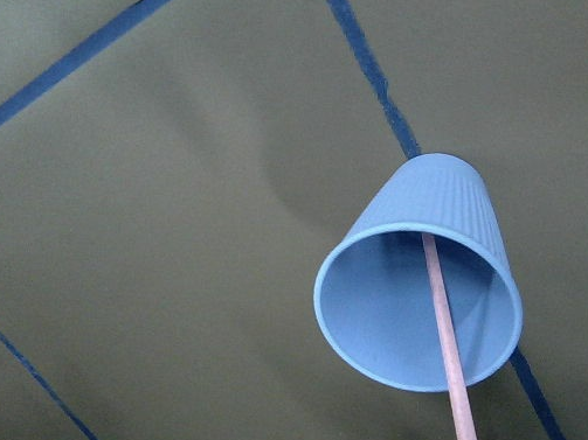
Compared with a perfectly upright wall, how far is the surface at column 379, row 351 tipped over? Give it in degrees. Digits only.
5
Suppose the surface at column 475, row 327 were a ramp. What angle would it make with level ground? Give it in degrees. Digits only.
84
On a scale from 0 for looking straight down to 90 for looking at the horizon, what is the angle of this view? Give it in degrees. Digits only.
33
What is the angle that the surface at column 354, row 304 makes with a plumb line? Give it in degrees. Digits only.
12
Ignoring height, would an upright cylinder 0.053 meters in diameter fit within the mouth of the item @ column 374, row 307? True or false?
true
